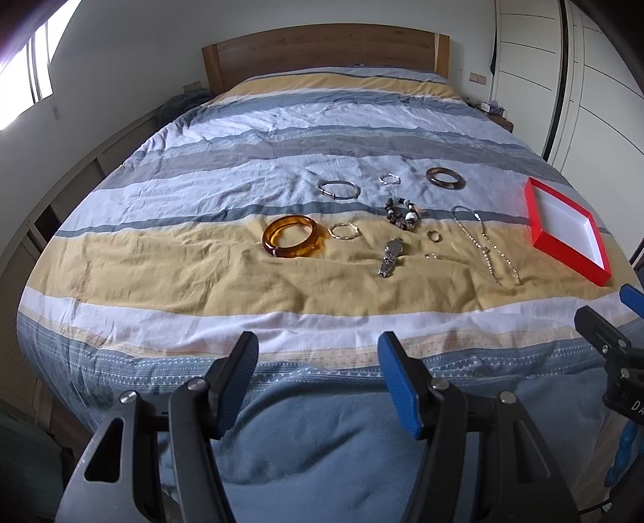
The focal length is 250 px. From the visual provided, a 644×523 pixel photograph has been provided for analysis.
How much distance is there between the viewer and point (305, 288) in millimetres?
277

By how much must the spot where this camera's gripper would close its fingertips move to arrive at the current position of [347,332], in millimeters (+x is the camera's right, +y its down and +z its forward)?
(28, 25, 103)

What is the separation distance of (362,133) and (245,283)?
1.760 ft

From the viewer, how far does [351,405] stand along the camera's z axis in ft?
0.53

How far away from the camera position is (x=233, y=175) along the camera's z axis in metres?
0.47

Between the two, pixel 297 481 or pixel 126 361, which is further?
pixel 126 361

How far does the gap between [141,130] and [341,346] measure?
201.3 cm

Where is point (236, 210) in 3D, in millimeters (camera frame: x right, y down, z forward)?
(-134, -99, 382)

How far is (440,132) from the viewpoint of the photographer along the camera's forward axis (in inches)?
23.91

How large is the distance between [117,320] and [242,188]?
312 mm

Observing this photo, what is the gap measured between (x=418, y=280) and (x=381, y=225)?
0.343 ft

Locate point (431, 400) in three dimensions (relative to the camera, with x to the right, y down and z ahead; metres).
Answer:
(0.038, 0.044, 0.069)

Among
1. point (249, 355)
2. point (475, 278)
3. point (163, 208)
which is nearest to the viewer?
point (249, 355)

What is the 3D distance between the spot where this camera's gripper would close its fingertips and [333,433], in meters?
0.08

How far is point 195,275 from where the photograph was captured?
0.30 metres

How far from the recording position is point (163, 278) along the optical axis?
0.30 m

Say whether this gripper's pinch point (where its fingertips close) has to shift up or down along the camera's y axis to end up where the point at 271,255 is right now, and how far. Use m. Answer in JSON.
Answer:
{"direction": "up", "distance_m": 0.055}

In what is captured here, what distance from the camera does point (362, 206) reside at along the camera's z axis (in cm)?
36.7

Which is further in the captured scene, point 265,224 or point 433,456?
point 265,224

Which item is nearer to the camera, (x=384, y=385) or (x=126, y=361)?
(x=384, y=385)

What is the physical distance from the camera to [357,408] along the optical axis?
159 mm

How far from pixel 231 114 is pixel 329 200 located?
91.8 centimetres

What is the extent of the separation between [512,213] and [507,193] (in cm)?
6.9

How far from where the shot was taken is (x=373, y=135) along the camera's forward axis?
0.58 metres

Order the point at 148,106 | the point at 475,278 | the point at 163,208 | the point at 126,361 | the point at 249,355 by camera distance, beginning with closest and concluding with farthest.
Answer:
the point at 249,355
the point at 126,361
the point at 475,278
the point at 163,208
the point at 148,106

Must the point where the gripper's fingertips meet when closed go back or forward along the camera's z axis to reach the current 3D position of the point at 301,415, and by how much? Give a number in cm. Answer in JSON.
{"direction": "forward", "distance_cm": 3.0}

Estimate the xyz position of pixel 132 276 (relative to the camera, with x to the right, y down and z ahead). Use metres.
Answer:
(-0.290, 0.009, 0.306)
